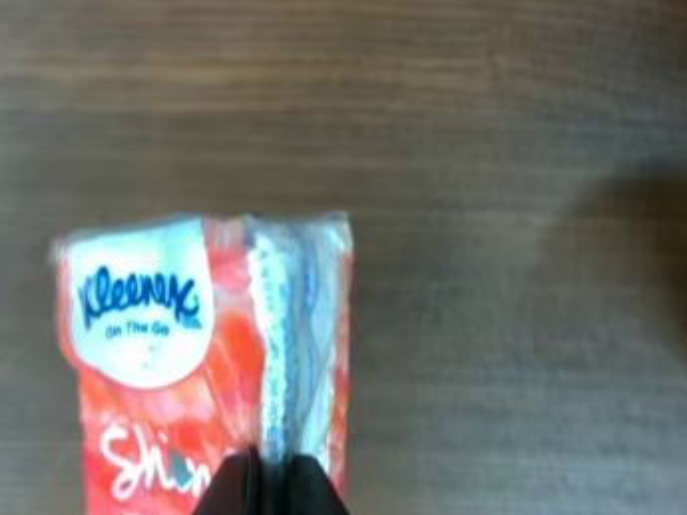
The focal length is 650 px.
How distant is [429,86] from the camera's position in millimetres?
156

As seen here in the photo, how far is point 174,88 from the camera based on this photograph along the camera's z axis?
0.146 metres

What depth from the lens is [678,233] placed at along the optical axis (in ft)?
0.577

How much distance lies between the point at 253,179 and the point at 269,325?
0.066m

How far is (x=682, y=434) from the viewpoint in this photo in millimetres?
191

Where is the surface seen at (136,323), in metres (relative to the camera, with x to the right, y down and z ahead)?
(-0.035, 0.011, 0.106)

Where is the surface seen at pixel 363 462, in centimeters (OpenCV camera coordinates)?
(0.5, 5.5, 17.7)

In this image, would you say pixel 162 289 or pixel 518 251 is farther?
pixel 518 251

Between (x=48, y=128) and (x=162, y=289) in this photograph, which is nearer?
(x=162, y=289)

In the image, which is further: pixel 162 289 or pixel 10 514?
pixel 10 514

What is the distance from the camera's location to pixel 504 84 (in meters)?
0.159

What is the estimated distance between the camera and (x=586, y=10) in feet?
0.518

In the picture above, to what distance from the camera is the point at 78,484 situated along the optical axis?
0.541 feet

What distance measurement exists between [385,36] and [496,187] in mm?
46

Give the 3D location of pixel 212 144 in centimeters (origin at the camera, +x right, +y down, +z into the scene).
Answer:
(-3.1, -2.7, 15.0)

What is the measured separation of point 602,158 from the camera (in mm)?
167

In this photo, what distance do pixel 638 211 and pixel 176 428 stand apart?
0.128 metres

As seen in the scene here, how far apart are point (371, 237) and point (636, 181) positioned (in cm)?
6.8

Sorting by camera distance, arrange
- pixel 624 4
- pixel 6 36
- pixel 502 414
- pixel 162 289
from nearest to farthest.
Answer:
pixel 162 289 → pixel 6 36 → pixel 624 4 → pixel 502 414

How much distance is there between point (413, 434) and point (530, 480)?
0.123ft

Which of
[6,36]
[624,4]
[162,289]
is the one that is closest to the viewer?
[162,289]

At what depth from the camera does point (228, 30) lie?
14.5 centimetres

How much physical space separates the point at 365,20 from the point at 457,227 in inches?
2.16
